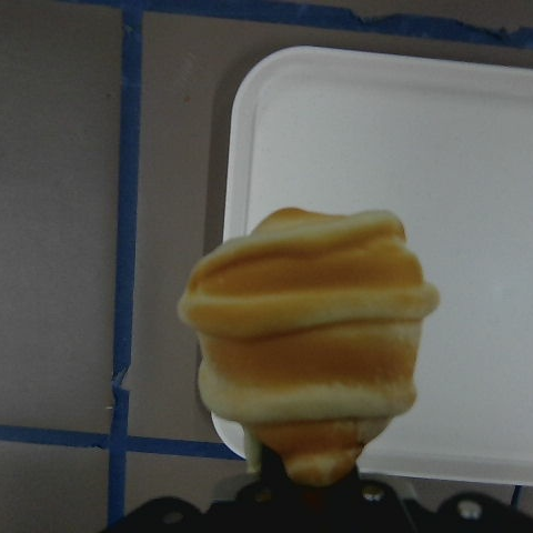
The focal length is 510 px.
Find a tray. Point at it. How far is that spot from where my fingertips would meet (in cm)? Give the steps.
Where the fingertips would meet: at (303, 456), depth ~ 16.0 cm
Tray: at (492, 160), depth ~ 26.4 cm
Ahead = object depth - fingertip depth = 26.4 - 16.0 = 10.4 cm
Right of the fingertips ~ 10.5 cm
Down from the fingertips ~ -11.3 cm
Total distance = sqrt(ahead**2 + right**2 + down**2) = sqrt(10.4**2 + 10.5**2 + (-11.3)**2) = 18.6 cm
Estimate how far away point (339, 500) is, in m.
0.116
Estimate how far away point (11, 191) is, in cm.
26.9
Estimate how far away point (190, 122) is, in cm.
26.1
